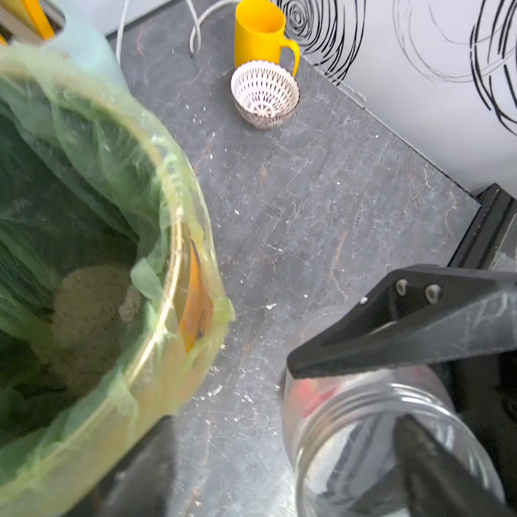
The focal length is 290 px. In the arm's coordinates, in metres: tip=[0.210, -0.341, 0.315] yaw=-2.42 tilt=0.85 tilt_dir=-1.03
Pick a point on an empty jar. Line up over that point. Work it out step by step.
Empty jar: pixel (358, 429)
Spot straight below the gripper: (237, 391)
Error right in the image ~ 0.024 m
Error up in the image ~ -0.001 m
Image right, in the arm's axes = (cos(yaw), sin(yaw)) = (cos(-2.42), sin(-2.42)) = (-0.751, -0.661)
Image up, in the arm's axes = (-sin(yaw), cos(yaw)) = (0.661, -0.751)
Move = error right * image right + error up * image up = 0.024 * (-0.751, -0.661) + (-0.001) * (0.661, -0.751) = (-0.019, -0.015) m
Goal = tip + move = (0.210, -0.341) + (-0.019, -0.015) = (0.191, -0.356) m
Length of the move = sqrt((-0.019)**2 + (-0.015)**2) = 0.024 m
Lined up before moving (within 0.02 m)? 0.024 >= 0.02, so no
